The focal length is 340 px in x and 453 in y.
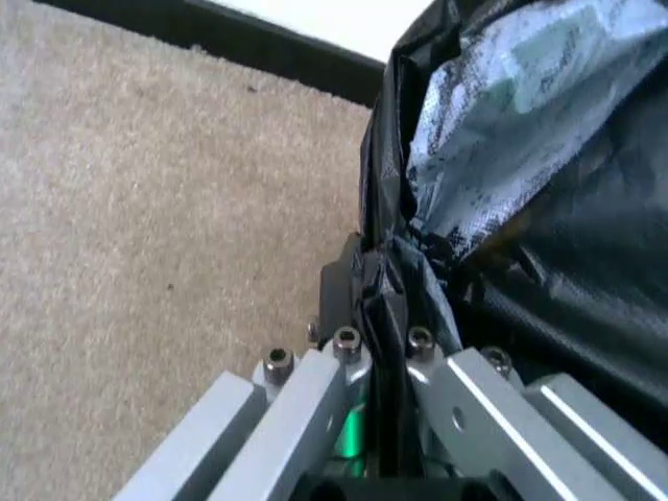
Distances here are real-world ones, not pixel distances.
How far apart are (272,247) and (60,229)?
190 mm

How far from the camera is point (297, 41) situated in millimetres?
411

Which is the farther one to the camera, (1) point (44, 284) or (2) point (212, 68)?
(2) point (212, 68)

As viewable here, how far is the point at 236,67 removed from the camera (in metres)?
0.430

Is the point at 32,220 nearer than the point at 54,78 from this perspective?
Yes

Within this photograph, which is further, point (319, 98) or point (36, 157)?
point (319, 98)

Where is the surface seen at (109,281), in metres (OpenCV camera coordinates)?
(-0.196, 0.018, 0.293)

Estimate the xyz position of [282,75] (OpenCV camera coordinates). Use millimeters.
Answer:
(-66, -175, 442)

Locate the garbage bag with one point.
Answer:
[543, 209]

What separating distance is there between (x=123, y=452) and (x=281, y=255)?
0.589 ft

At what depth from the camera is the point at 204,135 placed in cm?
37.9

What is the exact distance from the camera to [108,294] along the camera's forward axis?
0.289 meters

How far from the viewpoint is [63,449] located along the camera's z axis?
0.241 metres

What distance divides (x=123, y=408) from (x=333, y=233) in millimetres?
226

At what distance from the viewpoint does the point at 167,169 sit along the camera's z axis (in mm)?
350

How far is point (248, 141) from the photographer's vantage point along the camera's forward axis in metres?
0.391

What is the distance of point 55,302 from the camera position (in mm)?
276

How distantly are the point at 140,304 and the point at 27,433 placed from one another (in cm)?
9.7
